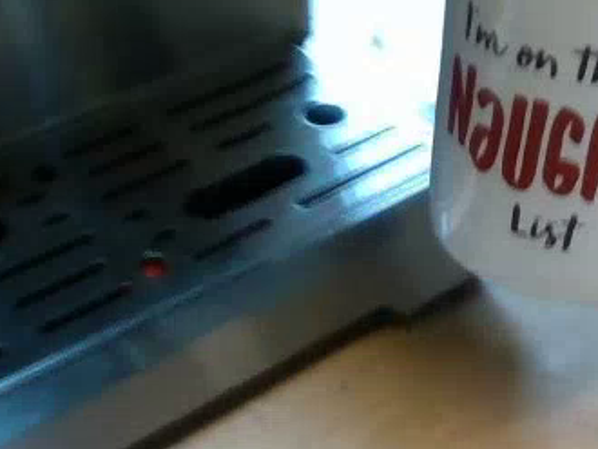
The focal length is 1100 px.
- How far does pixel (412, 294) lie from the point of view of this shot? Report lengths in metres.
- 0.418 meters
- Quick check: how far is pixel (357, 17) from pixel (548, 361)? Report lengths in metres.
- 0.277 meters
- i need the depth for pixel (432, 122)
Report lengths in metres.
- 0.448 meters
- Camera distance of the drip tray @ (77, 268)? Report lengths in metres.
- 0.362 meters
